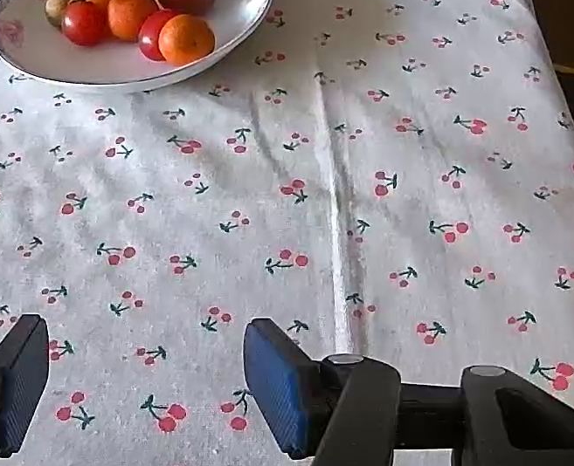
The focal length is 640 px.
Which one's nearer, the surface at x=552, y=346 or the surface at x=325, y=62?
the surface at x=552, y=346

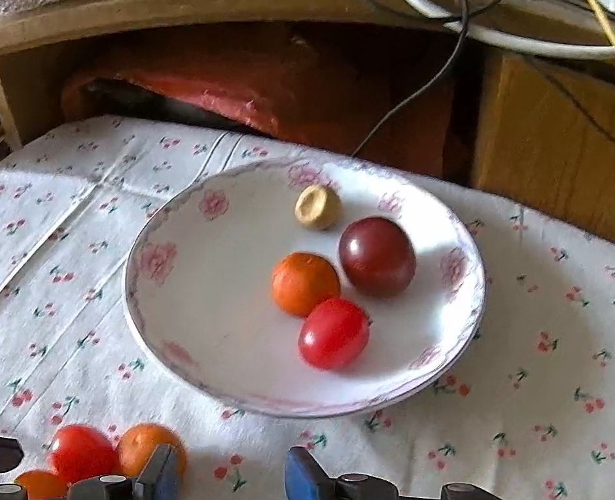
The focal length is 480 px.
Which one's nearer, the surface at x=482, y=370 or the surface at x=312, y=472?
the surface at x=312, y=472

